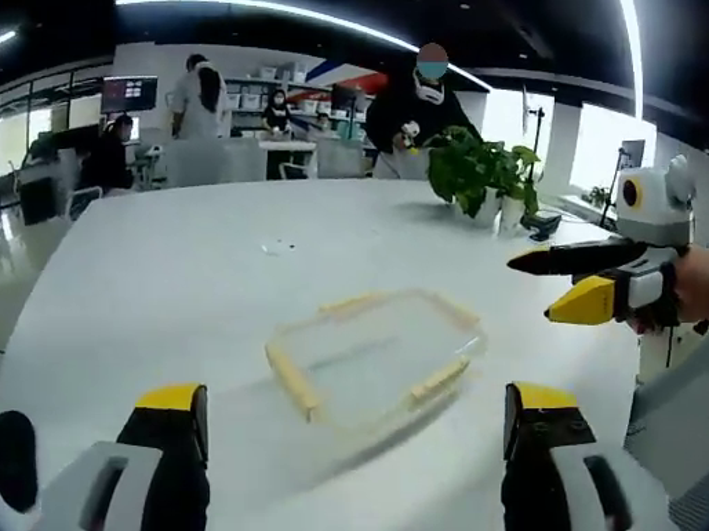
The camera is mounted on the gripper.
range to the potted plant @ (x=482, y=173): 0.72 meters
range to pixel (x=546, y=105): 4.20 meters
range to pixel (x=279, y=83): 4.81 meters
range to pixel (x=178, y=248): 0.47 meters
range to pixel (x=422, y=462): 0.19 meters
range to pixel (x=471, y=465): 0.19 meters
